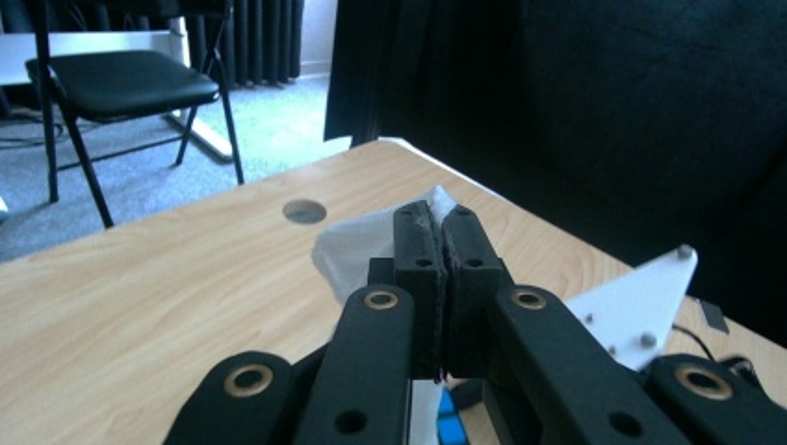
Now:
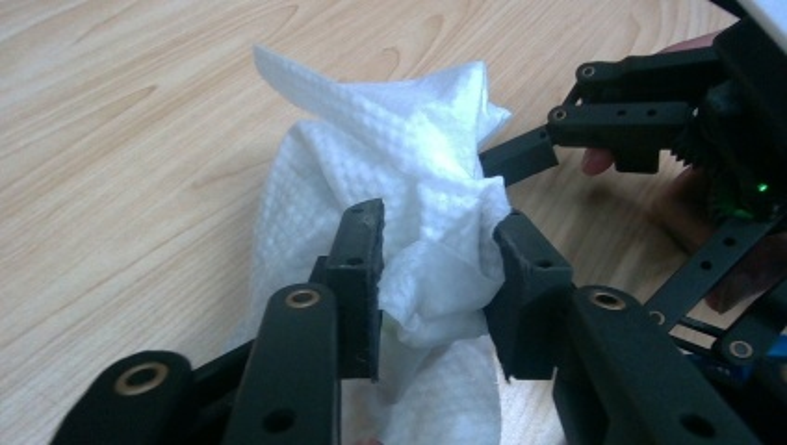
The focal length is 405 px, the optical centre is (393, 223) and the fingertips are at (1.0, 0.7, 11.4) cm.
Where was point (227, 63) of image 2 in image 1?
[302, 315]
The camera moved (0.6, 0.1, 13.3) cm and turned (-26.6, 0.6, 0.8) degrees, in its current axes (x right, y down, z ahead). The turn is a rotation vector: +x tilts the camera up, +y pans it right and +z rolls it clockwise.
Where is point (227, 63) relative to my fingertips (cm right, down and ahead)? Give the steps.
Same point in image 1: (302, 315)
Lens distortion: small
Corrected for the turn = (302, 315) rotated by (26.6, -0.6, -0.8) degrees = (297, 125)
Parallax in x = 297 - 227 = 70 px
Pixels from centre = 297 - 393 = -96 px
Depth = (focal length * move right - pixels from centre * move ahead) / parallax = (405 * 0.6 - (-96) * 13.3) / 70 = (243 - (-1276.8)) / 70 = 1519.8 / 70 = 21.7 cm
Right of the camera = (x - centre x) * depth / focal length = (227 - 393) * 21.7 / 405 = -8.9 cm
Down from the camera = (y - centre y) * depth / focal length = (63 - 223) * 21.7 / 405 = -8.6 cm
Offset = (right, down, depth) - fingertips = (-8.9, -8.6, 21.7) - (1.0, 0.7, 11.4) = (-9.9, -9.3, 10.3) cm
Would the fingertips close on that exact spot? no
